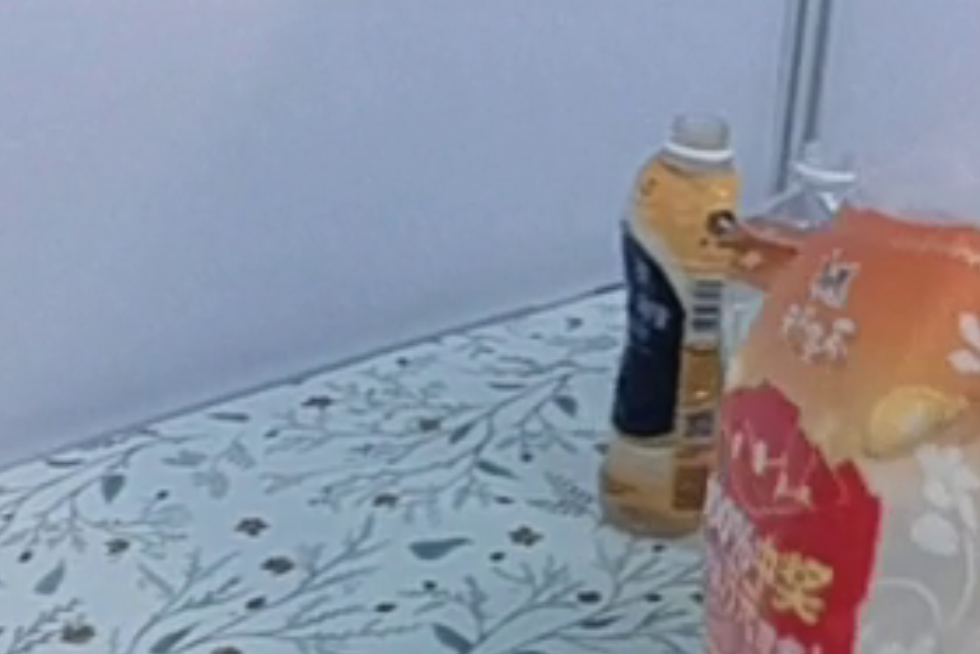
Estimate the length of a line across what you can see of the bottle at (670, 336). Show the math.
Real span ≈ 21.2 cm
Endpoints: (653, 536), (689, 118)
Span in pixels = sqrt((689 - 653)^2 + (536 - 118)^2) = 420 px
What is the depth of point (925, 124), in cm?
97.1
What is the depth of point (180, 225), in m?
0.679
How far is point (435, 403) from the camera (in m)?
0.735
